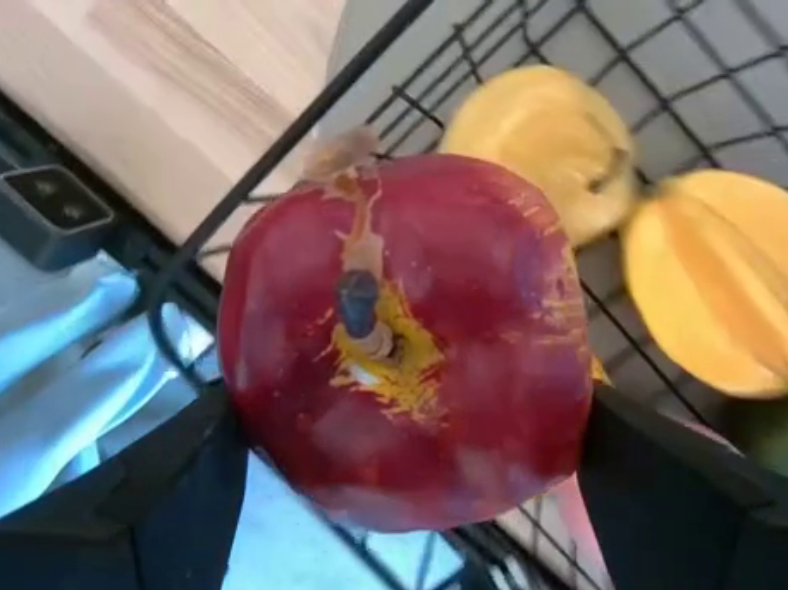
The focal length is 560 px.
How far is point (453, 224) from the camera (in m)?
0.082
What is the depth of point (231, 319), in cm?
9.3
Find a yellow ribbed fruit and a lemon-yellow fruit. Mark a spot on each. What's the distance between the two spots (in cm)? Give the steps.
Yellow ribbed fruit: at (737, 281), depth: about 20.8 cm
Lemon-yellow fruit: at (554, 140), depth: about 20.2 cm
Difference across the image: about 8.8 cm
Depth difference = 20.8 - 20.2 = 0.6 cm
Total distance = sqrt(difference across the image^2 + depth difference^2) = sqrt(8.8^2 + 0.6^2) = 8.8 cm
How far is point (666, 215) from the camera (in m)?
0.211
